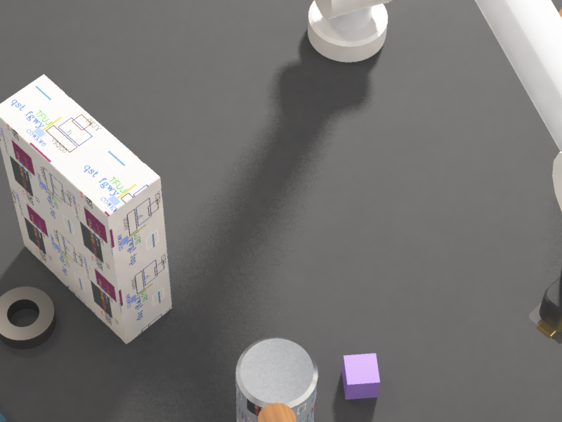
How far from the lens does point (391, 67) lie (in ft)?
5.209

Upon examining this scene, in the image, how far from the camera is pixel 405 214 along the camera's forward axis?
4.836 ft

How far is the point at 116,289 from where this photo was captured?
4.243ft

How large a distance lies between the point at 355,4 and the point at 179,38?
219 millimetres

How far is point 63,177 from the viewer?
1215mm

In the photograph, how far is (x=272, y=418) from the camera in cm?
108.3

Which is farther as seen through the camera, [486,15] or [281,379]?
[281,379]

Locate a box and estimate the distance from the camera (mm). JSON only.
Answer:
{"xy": [86, 207], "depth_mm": 1217}

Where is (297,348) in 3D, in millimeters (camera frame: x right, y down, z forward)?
(15, 124, 1255)

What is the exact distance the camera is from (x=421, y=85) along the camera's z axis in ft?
5.164

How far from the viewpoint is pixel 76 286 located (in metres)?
1.389

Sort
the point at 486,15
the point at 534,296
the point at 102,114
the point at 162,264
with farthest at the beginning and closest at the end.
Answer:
the point at 102,114
the point at 534,296
the point at 162,264
the point at 486,15

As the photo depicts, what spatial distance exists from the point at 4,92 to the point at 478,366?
2.003 feet

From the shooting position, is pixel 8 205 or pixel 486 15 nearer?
pixel 486 15

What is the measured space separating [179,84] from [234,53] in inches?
3.03

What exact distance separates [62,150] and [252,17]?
0.464 m

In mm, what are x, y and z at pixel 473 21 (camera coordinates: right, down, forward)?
(227, -223, 1630)

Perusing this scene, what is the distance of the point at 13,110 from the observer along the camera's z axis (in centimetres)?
125.3
